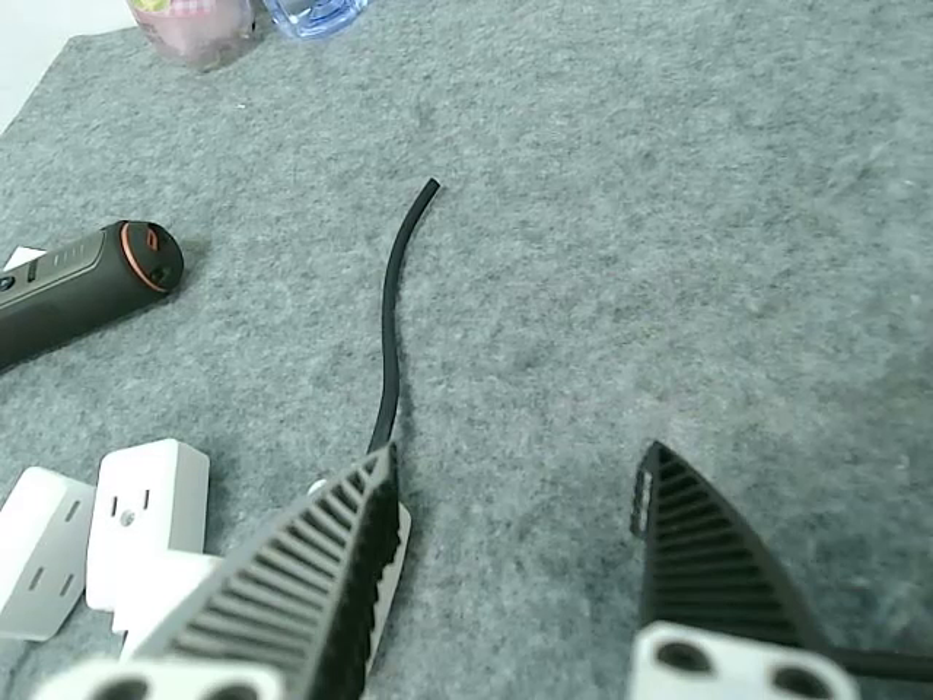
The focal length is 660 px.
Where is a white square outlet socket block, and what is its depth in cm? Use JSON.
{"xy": [47, 509], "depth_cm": 20.7}
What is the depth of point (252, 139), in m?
0.340
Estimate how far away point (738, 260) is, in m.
0.210
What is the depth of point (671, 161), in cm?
24.1
